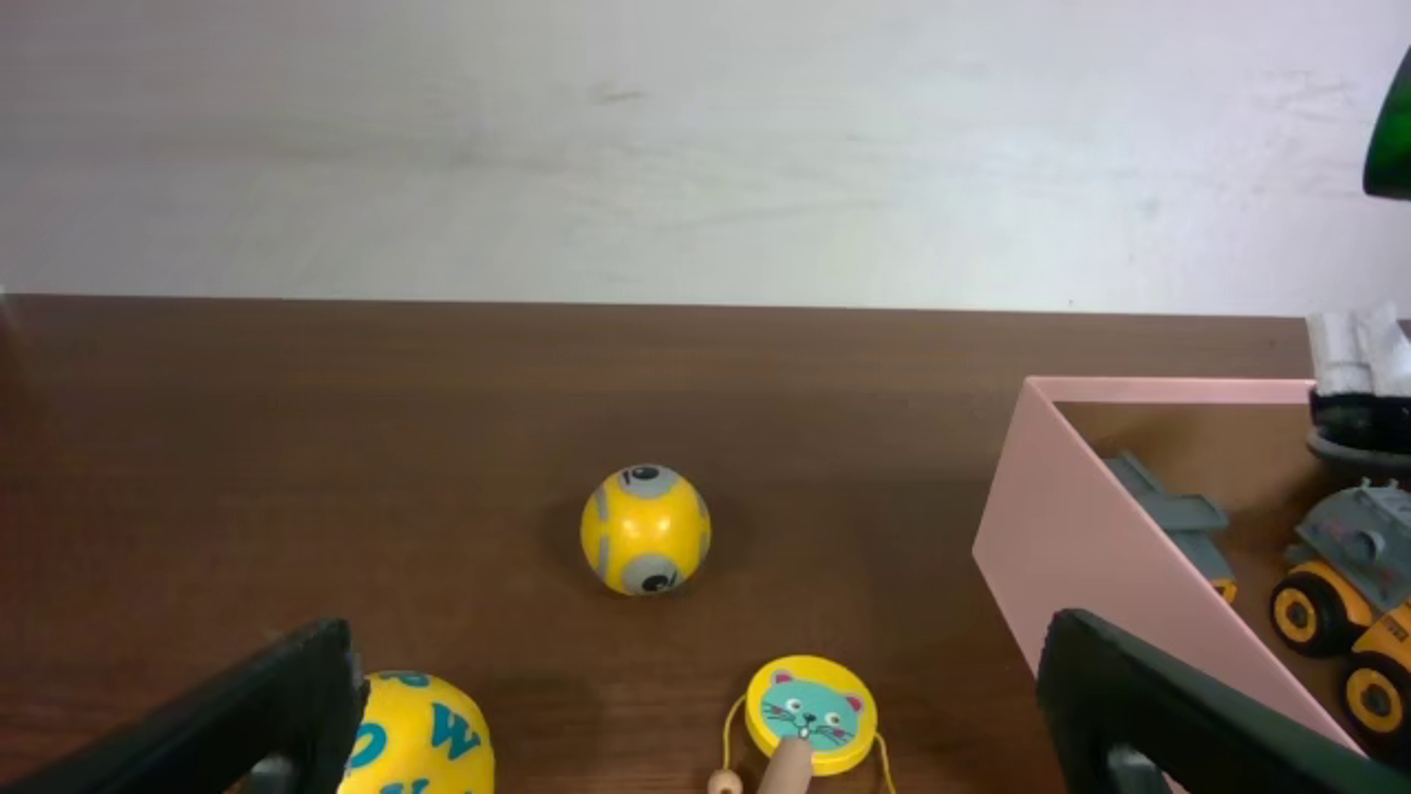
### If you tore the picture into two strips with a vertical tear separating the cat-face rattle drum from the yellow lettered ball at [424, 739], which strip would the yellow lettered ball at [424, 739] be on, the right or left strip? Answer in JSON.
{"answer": "left"}

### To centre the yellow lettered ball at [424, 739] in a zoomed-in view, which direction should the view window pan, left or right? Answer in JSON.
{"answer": "left"}

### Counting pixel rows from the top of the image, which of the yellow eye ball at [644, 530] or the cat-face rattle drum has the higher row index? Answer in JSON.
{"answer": "the cat-face rattle drum"}

